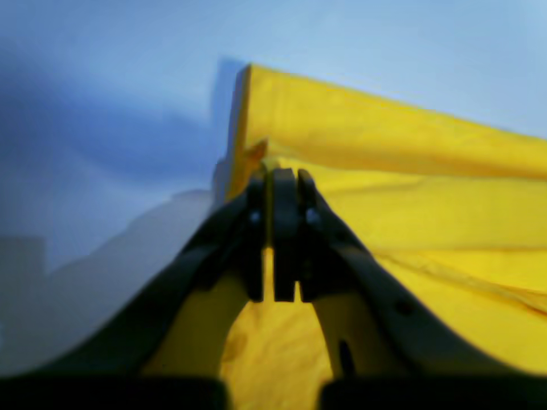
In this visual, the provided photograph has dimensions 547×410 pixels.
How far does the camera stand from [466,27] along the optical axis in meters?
0.22

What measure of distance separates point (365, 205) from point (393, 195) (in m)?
0.02

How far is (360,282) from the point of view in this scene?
0.219ft

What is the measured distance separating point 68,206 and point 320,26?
0.18 meters

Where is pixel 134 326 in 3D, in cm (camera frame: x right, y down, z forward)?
(-2.6, 2.3, 5.8)

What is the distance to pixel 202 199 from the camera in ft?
0.58

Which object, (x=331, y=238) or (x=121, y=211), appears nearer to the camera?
(x=331, y=238)

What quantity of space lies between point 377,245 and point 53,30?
8.62 inches

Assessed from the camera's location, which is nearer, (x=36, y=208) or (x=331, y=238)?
(x=331, y=238)

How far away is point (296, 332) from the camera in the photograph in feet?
0.64

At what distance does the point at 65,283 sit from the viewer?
16.1cm

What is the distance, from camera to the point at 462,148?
0.23 meters

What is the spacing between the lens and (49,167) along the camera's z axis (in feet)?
0.52

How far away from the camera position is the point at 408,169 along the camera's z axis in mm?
212

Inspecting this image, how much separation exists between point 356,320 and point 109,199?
14.6 centimetres

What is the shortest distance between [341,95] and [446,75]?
85mm

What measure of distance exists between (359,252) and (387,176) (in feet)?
0.47

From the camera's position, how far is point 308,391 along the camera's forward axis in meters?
0.20

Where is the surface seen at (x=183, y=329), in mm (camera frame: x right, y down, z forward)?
(-18, 25, 63)

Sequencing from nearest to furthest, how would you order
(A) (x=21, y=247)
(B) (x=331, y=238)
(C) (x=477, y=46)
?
(B) (x=331, y=238)
(A) (x=21, y=247)
(C) (x=477, y=46)

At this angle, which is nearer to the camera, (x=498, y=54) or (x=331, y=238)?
(x=331, y=238)

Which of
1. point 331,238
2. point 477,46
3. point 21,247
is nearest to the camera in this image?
point 331,238

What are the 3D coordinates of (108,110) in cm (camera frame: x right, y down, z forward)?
(-8.7, -5.0, 16.5)
